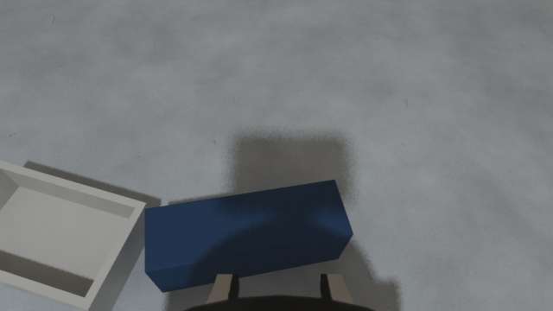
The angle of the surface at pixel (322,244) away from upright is 0 degrees.
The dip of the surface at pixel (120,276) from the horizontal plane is 90 degrees.
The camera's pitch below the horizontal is 56 degrees.
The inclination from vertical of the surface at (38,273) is 90 degrees.
